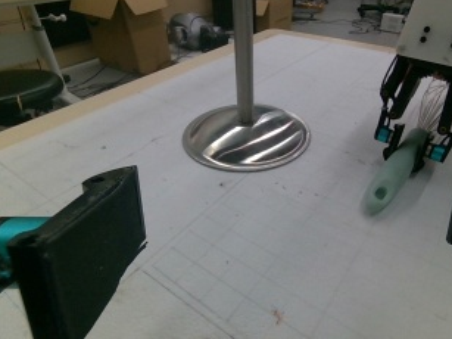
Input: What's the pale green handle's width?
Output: About 2.4 cm
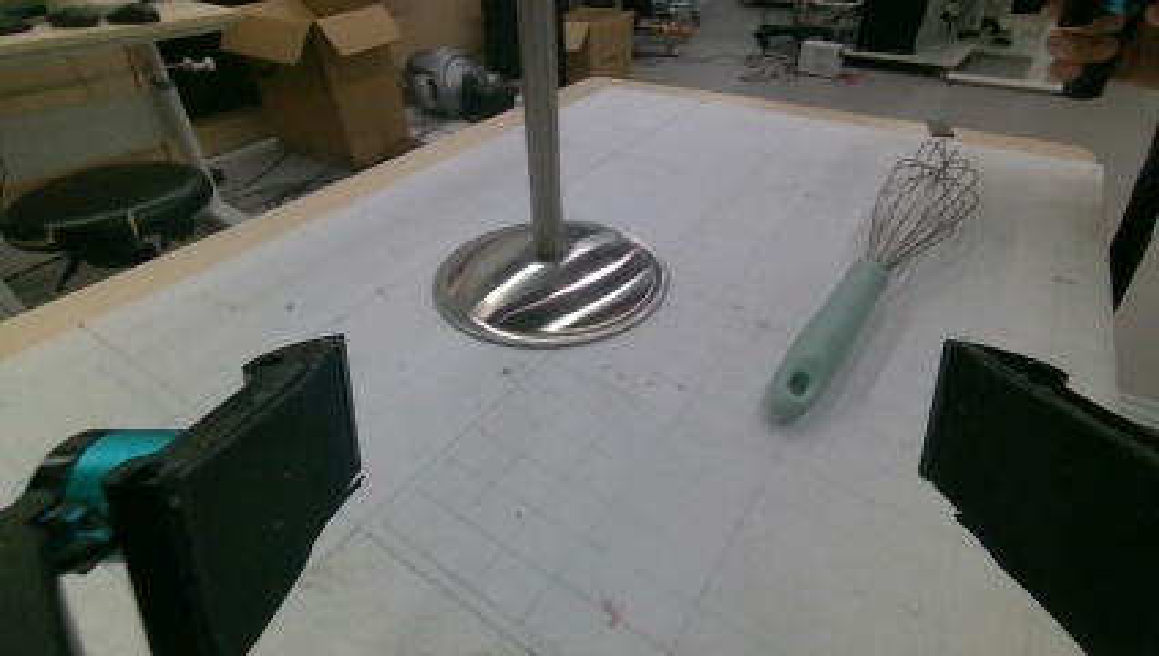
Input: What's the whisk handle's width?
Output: About 2.2 cm
